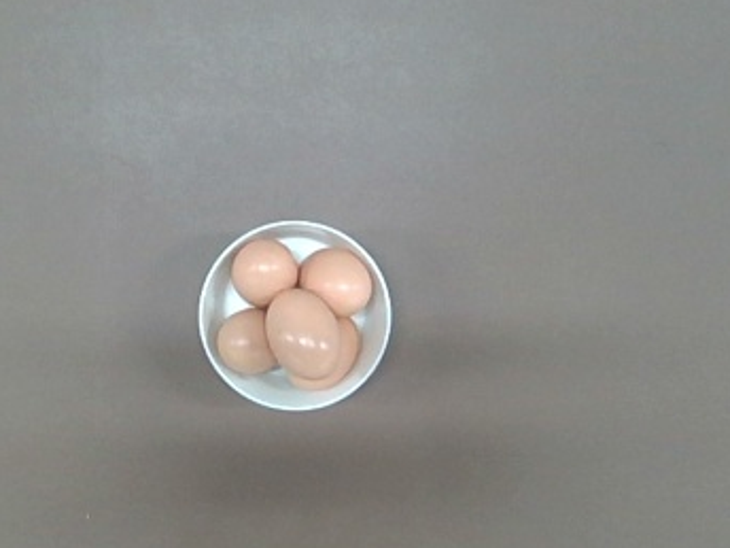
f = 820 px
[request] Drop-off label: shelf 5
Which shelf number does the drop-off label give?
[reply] The drop-off label gives shelf 5.
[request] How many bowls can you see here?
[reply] There is one bowl.
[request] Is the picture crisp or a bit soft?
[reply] A bit soft and grainy.
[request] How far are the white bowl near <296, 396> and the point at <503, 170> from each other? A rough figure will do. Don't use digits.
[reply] two hundred two millimetres
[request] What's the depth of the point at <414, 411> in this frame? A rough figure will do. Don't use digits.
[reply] five hundred seventy millimetres
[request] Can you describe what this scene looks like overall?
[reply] A round, whitish bowl holding several brown eggs sits on a plain grey surface. One egg rests on top of the others, and the rest of the surface looks empty.
